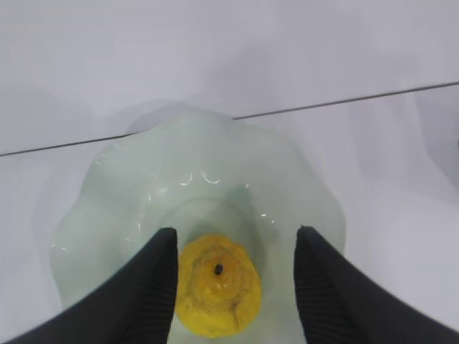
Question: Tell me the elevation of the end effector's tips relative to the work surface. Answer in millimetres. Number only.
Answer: 201

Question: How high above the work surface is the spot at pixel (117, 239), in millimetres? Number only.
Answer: 19

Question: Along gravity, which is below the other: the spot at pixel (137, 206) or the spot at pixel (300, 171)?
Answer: spot at pixel (137, 206)

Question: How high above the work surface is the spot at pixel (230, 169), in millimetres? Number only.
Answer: 22

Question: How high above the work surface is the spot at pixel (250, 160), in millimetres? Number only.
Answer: 37

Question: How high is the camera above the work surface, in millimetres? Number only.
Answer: 325

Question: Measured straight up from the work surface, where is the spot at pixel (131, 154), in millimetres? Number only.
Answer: 54

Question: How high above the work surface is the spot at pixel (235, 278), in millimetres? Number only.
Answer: 85

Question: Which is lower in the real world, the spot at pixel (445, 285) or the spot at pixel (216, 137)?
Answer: spot at pixel (445, 285)

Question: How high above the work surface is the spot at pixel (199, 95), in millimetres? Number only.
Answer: 0

